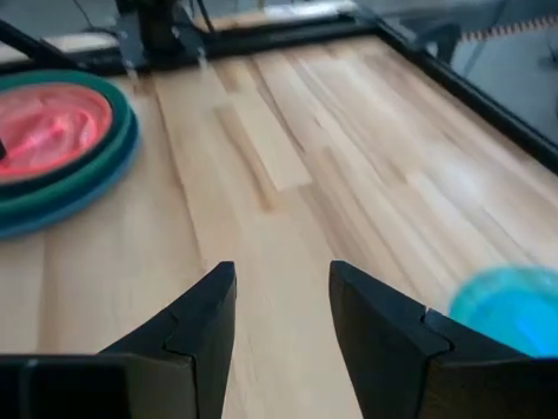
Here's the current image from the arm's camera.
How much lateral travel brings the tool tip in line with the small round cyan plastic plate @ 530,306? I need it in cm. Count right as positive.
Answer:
21.2
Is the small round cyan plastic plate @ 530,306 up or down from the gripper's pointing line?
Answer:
down
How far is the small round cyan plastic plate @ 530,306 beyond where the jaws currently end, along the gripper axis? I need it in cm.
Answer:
16.0
